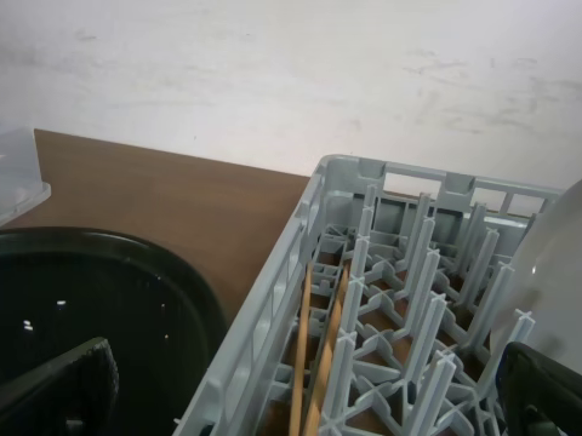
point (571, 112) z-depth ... 514 millimetres
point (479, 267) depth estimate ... 357 millimetres
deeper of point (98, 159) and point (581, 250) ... point (98, 159)
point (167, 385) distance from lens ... 285 millimetres
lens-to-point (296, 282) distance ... 322 millimetres
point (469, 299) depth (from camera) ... 368 millimetres
